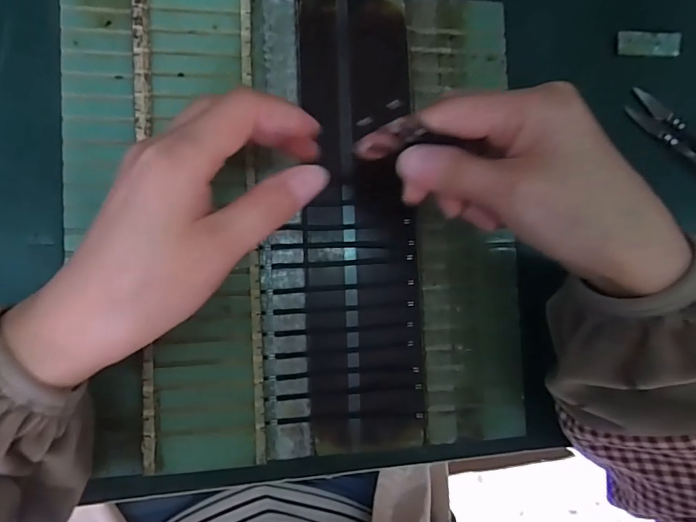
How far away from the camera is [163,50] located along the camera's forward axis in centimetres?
24.4

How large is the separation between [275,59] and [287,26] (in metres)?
0.02

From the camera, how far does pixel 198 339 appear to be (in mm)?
239

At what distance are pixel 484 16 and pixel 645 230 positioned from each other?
0.17 m

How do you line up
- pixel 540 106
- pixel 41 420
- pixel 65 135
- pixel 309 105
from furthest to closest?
pixel 309 105
pixel 65 135
pixel 540 106
pixel 41 420

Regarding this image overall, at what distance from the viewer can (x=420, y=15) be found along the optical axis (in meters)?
0.29

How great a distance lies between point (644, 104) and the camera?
339 millimetres

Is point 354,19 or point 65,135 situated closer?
point 65,135

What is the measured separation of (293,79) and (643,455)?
27.7 cm

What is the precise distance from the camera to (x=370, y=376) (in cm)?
26.8

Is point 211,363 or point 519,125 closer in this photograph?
point 519,125

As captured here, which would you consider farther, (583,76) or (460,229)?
(583,76)

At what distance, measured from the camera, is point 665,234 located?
0.21 metres

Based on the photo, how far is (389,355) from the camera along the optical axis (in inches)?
10.67

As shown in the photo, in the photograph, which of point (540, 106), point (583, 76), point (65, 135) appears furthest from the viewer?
point (583, 76)

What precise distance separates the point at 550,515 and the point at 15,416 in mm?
1237

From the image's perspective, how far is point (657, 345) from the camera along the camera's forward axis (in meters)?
0.21

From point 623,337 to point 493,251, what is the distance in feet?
0.30

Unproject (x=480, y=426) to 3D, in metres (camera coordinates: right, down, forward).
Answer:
(0.077, 0.099, 0.285)

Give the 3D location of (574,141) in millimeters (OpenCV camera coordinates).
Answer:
(87, -47, 196)

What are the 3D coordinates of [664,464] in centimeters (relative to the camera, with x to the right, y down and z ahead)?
(15.9, 10.4, 25.5)

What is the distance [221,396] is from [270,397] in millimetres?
28

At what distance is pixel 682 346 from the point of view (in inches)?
8.01
